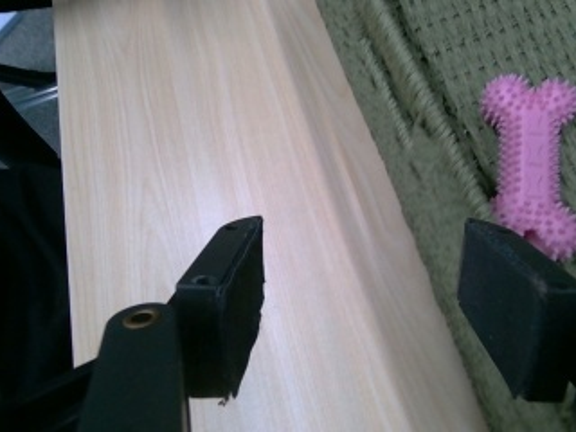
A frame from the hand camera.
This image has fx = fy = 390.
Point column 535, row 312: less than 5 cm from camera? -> No
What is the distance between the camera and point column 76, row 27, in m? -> Approximately 0.398 m.
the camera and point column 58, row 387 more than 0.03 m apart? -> Yes
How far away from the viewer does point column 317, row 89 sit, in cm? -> 30.5 cm.
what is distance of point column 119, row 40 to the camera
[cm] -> Approximately 37.7 cm.
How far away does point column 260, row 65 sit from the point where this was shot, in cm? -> It's 32.7 cm away.
